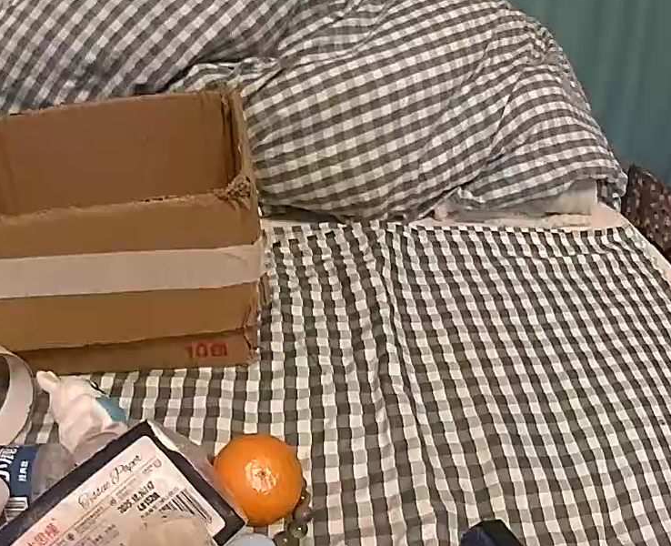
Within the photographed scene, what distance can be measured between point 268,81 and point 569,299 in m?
0.35

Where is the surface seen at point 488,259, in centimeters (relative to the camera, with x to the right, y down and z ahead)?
(14.7, -1.5, 52.2)

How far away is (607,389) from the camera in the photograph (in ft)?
1.32

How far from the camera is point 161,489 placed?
25.8cm

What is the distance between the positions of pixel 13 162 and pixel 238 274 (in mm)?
273

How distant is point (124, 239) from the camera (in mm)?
321

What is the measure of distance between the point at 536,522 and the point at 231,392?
0.22 m

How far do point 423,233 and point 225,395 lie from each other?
0.28 m

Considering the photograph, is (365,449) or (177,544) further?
(365,449)

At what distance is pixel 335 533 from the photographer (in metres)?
0.29

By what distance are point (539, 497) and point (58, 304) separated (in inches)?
13.09

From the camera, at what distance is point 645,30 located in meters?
1.14

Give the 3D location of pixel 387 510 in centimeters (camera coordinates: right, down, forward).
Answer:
(3.5, 13.8, 30.9)

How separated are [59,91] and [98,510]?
406 millimetres

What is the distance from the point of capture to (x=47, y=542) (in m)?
0.22

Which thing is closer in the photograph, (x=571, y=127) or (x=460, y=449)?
(x=460, y=449)

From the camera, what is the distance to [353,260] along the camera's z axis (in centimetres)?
51.1

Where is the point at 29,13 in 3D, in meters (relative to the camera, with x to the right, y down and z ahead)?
(-0.277, -0.264, 0.439)

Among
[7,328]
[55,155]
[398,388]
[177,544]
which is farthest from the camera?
[55,155]

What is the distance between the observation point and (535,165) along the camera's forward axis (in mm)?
517

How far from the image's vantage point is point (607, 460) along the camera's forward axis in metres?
0.35

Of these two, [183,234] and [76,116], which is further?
[76,116]

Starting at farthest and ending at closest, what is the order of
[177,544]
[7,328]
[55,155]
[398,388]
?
[55,155]
[398,388]
[7,328]
[177,544]
